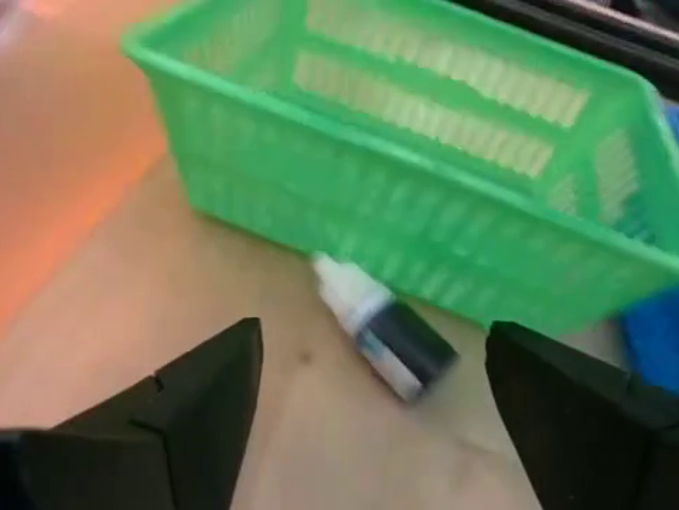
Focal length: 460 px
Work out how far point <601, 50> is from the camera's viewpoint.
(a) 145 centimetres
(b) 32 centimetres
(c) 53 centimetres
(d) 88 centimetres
b

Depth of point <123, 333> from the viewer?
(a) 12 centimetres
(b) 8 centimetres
a

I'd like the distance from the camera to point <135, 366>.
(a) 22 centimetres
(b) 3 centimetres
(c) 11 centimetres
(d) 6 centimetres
c

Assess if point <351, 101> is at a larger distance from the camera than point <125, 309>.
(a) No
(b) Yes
b

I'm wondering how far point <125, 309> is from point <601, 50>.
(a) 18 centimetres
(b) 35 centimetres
b

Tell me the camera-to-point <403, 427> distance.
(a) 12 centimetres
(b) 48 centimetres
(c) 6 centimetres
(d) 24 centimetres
a

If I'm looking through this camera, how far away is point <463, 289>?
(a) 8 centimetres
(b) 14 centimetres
b

